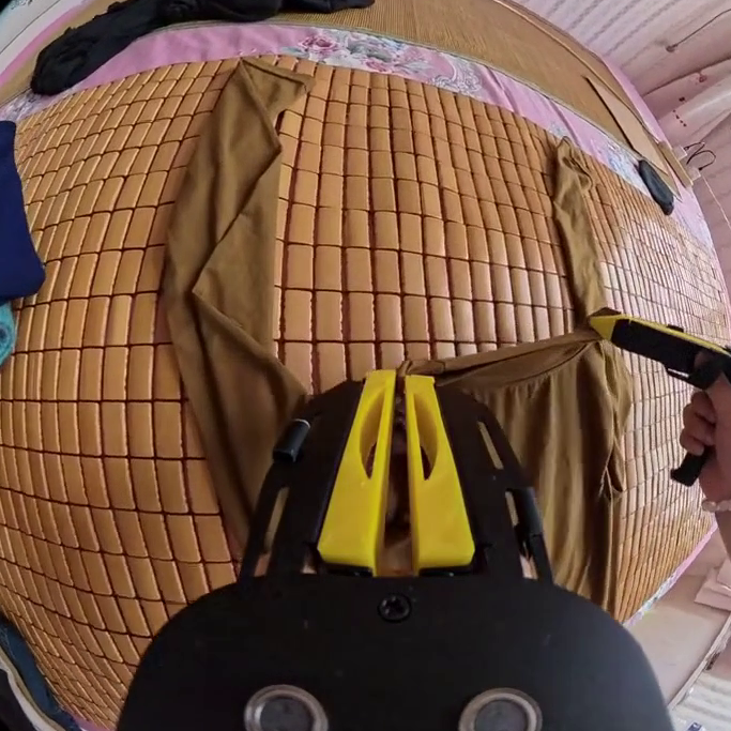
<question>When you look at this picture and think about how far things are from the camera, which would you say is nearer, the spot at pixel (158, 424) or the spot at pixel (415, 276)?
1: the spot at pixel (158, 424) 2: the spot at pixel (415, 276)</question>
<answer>1</answer>
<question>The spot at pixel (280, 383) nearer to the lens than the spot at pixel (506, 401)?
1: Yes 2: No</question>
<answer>1</answer>
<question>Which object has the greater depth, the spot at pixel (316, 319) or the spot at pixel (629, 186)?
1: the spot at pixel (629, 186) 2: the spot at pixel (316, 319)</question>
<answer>1</answer>
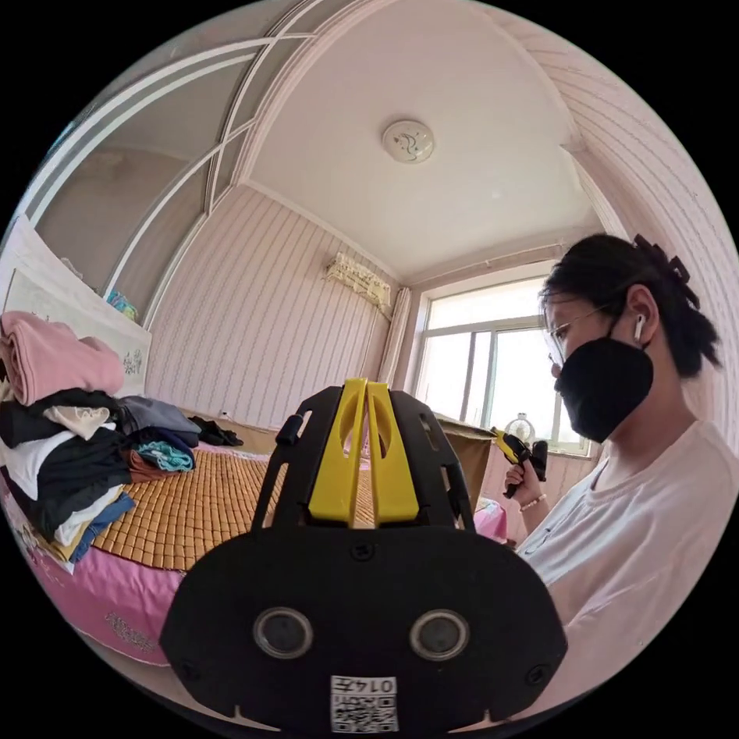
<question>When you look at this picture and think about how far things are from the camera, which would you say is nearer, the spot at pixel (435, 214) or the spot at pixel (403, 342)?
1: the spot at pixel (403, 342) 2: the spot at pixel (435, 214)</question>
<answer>2</answer>
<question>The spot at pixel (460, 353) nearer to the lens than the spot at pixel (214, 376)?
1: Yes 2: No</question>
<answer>2</answer>
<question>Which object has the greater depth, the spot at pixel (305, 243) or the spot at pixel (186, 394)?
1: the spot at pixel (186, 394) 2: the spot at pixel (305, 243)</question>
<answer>2</answer>
